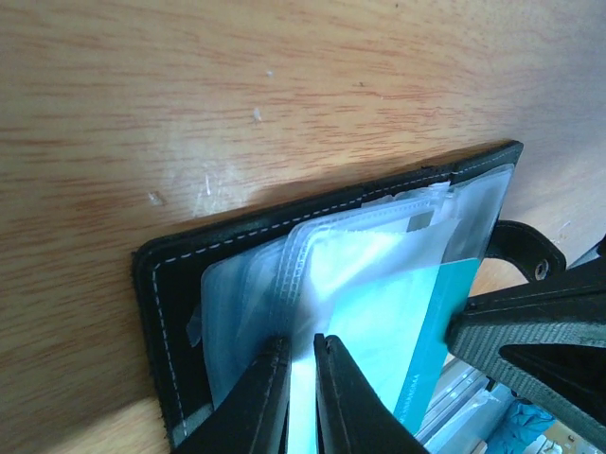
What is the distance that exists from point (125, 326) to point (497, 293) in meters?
0.116

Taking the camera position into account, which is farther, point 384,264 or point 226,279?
point 384,264

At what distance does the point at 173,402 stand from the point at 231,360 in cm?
1.5

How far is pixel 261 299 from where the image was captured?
8.3cm

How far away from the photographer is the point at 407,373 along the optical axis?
13.1 centimetres

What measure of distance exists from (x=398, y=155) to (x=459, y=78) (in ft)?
0.096

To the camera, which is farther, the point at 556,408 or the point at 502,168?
the point at 502,168

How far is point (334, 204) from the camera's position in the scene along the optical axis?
90 mm

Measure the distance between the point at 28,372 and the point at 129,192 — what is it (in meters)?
0.036

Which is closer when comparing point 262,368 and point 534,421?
point 262,368

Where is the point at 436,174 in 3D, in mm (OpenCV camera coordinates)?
(42, -15, 113)

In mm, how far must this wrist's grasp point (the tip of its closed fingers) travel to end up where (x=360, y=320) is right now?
21

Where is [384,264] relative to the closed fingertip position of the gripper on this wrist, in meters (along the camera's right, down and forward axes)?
(0.023, -0.023, 0.008)

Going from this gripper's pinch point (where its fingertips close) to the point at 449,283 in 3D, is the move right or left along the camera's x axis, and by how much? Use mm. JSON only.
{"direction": "right", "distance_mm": 47}

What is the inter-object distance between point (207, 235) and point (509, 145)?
129 mm

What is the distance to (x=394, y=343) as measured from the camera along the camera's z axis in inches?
4.70

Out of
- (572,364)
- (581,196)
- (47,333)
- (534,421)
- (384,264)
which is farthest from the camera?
(534,421)

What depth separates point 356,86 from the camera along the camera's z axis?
81 millimetres

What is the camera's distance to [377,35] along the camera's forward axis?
0.257 ft

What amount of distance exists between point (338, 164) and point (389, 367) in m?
0.075

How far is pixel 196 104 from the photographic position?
60 mm

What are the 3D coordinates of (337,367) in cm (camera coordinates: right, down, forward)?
(0.8, 2.9, 7.4)

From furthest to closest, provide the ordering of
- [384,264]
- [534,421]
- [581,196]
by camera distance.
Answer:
1. [534,421]
2. [581,196]
3. [384,264]

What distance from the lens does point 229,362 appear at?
85 mm

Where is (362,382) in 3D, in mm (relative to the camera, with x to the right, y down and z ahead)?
(11, 29, 68)

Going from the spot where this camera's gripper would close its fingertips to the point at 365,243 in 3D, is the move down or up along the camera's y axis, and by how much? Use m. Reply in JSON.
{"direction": "up", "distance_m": 0.029}

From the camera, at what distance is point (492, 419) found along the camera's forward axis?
627 millimetres
